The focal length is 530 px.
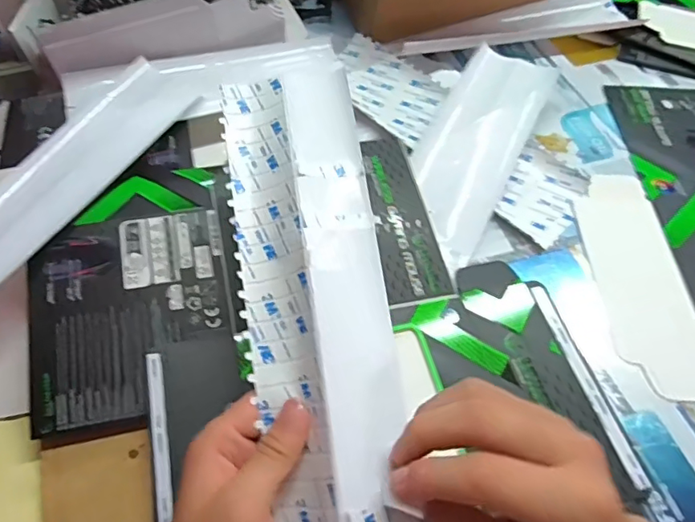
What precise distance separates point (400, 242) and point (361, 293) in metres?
0.155

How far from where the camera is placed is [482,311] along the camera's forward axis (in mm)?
447

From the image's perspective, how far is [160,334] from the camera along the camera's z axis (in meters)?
0.401

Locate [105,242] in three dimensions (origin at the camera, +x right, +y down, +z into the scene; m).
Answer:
(-0.198, -0.015, 0.408)

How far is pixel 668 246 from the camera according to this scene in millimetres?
499

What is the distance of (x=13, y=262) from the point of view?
386 millimetres

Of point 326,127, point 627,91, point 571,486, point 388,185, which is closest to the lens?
point 571,486

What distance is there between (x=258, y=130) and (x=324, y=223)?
0.279ft

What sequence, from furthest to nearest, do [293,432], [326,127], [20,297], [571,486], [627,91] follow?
1. [627,91]
2. [20,297]
3. [326,127]
4. [293,432]
5. [571,486]

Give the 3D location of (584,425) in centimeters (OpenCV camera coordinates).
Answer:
(15.7, 10.9, 41.2)

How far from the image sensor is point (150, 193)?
43.5cm

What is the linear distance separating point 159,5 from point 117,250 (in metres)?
0.258

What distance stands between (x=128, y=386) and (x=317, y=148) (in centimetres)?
22.6

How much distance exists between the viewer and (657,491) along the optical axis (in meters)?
0.402

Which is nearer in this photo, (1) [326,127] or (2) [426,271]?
(1) [326,127]

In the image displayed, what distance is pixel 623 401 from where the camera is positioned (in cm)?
43.2

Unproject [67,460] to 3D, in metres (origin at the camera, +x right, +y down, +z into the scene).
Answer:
(-0.205, 0.143, 0.378)

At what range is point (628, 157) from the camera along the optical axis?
1.831ft

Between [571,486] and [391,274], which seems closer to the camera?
[571,486]

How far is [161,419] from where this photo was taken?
1.219ft

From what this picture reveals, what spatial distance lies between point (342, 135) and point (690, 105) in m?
0.448

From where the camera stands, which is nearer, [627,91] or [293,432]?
[293,432]

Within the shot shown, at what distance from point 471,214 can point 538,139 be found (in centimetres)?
13.6
